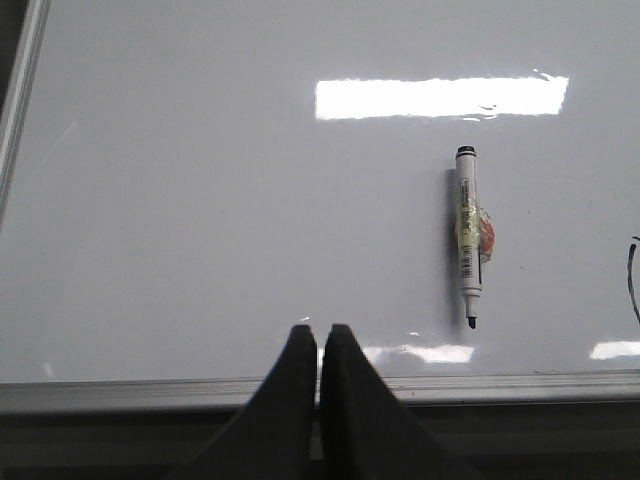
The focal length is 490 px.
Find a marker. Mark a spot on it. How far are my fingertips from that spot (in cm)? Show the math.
Where the fingertips would meet: at (318, 360), depth ~ 11.6 cm
Marker: at (467, 212), depth ~ 35.7 cm
Forward = object depth - fingertip depth = 35.7 - 11.6 = 24.1 cm
Right of the fingertips ~ 10.7 cm
Down from the fingertips ~ -3.8 cm
Straight-line distance = sqrt(forward**2 + right**2 + down**2) = sqrt(24.1**2 + 10.7**2 + (-3.8)**2) = 26.6 cm
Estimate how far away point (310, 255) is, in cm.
36.2
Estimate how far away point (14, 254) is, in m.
0.348
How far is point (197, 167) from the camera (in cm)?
38.2
